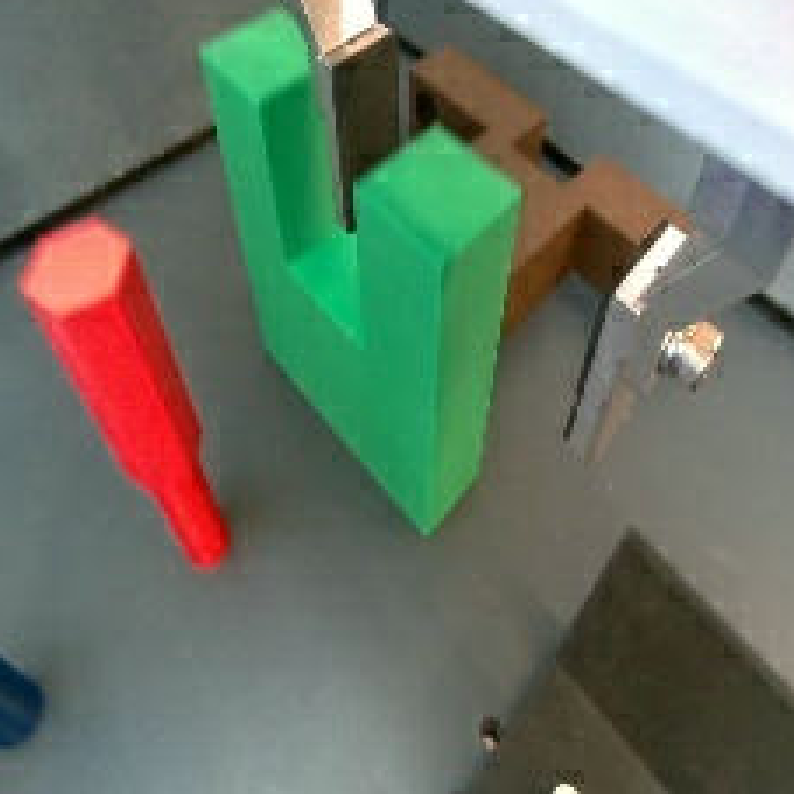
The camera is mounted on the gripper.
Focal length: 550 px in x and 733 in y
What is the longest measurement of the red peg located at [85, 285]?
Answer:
99 mm
